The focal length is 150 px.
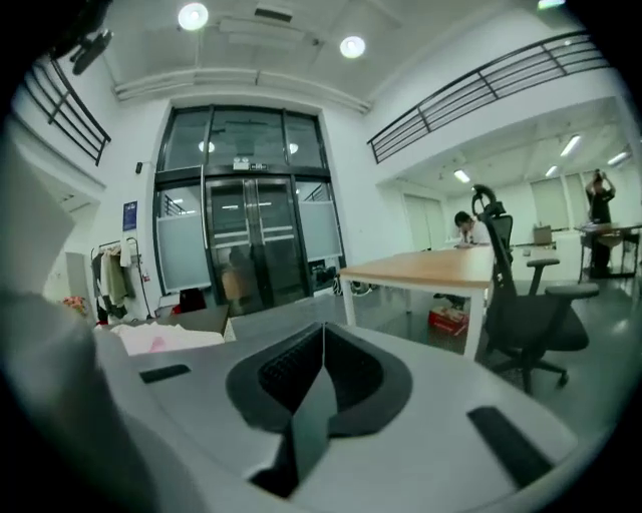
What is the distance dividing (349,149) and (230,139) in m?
2.67

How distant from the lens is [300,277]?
2873mm

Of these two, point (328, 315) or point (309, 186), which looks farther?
point (309, 186)

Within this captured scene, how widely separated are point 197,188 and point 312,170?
7.478 ft

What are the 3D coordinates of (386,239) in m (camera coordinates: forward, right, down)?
(3.580, 1.567, -0.279)

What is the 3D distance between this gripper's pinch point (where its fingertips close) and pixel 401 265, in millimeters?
1032

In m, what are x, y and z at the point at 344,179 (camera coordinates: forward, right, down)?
(3.091, 0.459, -1.553)

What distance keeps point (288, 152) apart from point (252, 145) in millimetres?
772

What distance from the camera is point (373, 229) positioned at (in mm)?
3389

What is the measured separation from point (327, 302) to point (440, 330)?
178.3cm

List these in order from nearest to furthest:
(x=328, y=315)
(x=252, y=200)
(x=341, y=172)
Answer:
(x=328, y=315) → (x=252, y=200) → (x=341, y=172)

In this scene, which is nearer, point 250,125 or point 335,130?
point 250,125

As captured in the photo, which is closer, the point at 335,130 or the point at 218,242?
the point at 218,242

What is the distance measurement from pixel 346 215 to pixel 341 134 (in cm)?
212.6

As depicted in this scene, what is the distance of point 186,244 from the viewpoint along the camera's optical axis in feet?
6.58

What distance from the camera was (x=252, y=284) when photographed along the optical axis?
2.46 metres

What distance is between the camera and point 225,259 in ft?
7.44

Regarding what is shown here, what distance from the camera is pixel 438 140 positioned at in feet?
6.62

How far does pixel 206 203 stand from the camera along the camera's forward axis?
2.14 metres

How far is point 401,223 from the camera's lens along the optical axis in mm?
3936

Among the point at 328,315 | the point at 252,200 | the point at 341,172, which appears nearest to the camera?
the point at 328,315

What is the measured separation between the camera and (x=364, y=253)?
322.8cm

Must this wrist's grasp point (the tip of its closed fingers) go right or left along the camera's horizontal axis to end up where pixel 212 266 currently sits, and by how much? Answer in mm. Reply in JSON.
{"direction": "left", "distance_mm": 1810}

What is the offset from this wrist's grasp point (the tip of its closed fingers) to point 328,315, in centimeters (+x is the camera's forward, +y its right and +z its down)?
(194.0, 7.9, 85.6)

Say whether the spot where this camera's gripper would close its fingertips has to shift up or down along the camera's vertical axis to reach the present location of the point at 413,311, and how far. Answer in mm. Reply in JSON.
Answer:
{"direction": "down", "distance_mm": 700}

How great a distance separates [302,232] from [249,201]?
1139 millimetres

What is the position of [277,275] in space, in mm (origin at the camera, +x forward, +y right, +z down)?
(2667, -839, 435)
